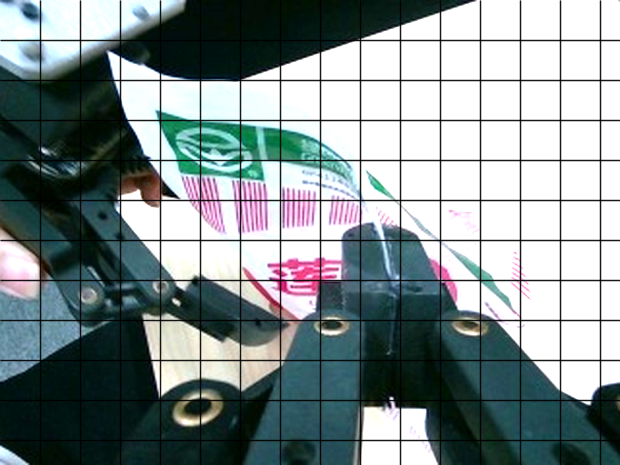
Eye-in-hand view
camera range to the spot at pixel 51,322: 1137 millimeters
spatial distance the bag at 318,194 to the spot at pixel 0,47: 86 millimeters
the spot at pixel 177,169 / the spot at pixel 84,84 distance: 51 millimeters
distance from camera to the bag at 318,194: 115 millimeters
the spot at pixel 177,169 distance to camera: 113 millimeters
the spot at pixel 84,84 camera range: 136 millimeters
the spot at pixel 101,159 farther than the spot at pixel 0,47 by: 50 millimeters
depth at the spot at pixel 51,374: 356 millimeters
